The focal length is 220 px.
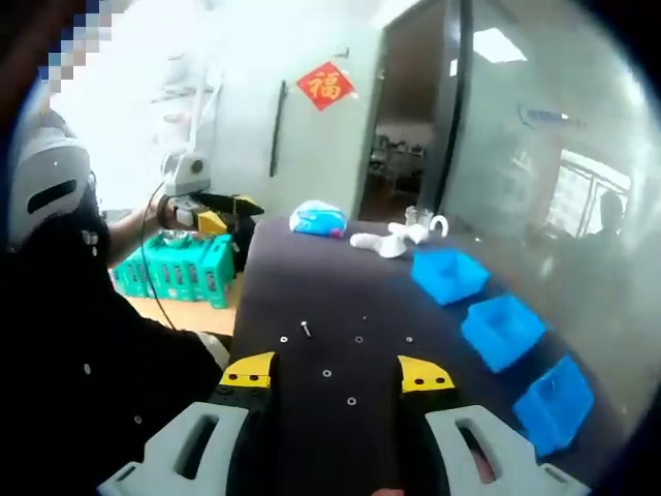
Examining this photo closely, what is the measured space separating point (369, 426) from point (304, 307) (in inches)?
7.93

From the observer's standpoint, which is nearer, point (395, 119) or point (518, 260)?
point (518, 260)

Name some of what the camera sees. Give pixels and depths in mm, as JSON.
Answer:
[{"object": "washer", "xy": [326, 373], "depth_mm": 233}]

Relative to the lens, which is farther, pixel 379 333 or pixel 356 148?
pixel 356 148

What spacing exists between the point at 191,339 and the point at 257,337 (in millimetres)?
204

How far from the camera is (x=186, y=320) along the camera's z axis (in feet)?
3.39

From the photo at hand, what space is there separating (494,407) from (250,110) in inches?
77.11

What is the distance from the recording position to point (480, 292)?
443mm

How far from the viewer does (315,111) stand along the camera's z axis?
1.38 metres

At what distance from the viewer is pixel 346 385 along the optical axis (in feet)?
0.73

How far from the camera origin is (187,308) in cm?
111.6

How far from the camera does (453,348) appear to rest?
0.29m

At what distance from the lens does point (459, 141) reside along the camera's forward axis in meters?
0.70

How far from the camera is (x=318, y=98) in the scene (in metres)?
1.33

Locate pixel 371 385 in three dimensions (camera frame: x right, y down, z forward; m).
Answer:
(0.034, 0.155, 0.225)

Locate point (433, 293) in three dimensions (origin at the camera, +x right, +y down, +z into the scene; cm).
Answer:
(18.0, 7.7, 40.4)

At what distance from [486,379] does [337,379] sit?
0.22 metres
